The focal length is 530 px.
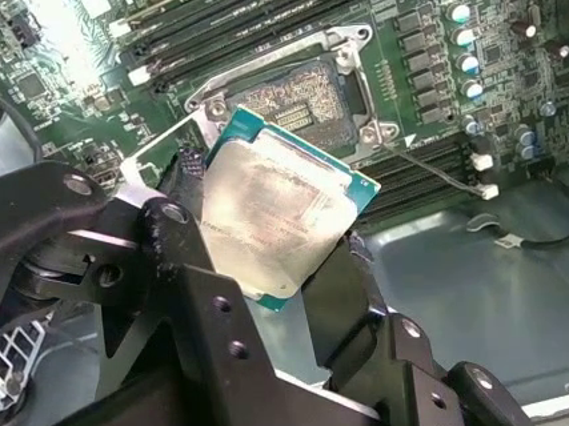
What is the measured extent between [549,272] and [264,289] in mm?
178

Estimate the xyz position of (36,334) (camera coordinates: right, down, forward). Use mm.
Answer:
(-164, 81, 332)

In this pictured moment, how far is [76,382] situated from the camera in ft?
1.064

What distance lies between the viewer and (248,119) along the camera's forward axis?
0.444ft

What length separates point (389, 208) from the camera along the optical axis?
1.078 ft

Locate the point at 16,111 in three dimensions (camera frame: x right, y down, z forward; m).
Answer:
(-0.143, -0.055, 0.274)

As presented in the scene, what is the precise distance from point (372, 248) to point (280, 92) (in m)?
0.113

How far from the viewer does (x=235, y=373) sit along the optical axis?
7.2 cm

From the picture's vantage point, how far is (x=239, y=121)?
0.135 m

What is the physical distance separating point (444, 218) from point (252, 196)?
218 mm

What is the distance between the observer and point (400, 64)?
285 mm

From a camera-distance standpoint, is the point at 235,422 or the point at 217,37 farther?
the point at 217,37

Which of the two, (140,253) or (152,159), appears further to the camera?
(152,159)

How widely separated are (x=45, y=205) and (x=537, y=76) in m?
0.277

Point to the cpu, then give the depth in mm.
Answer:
(275, 213), 145 mm

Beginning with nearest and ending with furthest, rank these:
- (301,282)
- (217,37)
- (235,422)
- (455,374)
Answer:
1. (235,422)
2. (455,374)
3. (301,282)
4. (217,37)

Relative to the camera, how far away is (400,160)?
31.2 cm

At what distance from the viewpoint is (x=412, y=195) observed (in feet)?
1.067
